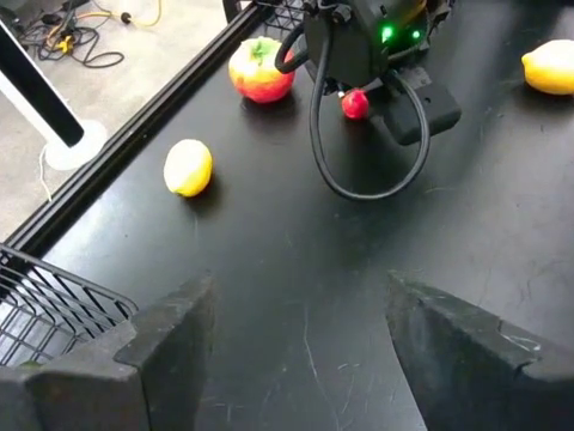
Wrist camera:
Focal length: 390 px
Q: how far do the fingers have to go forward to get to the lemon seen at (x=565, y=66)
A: 326 millimetres.
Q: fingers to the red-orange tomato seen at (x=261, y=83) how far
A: 387 millimetres.
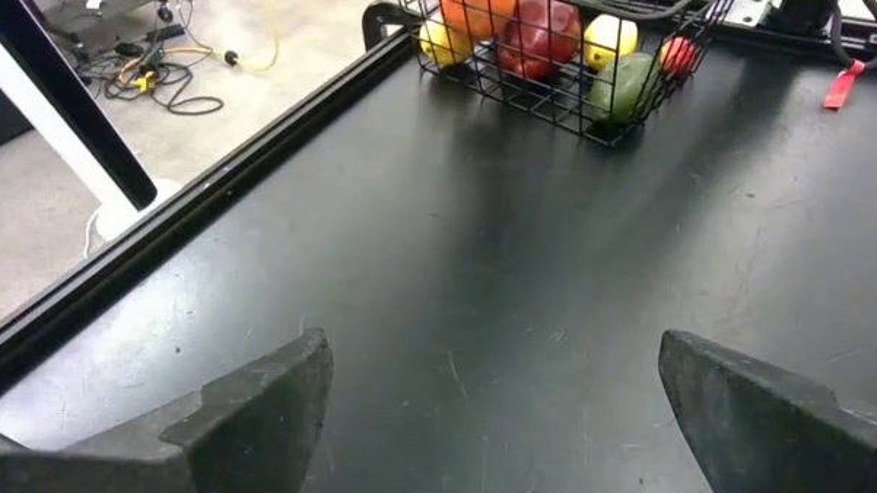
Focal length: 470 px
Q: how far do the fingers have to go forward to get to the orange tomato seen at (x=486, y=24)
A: 409 millimetres.
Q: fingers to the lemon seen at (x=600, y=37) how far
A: 436 millimetres.
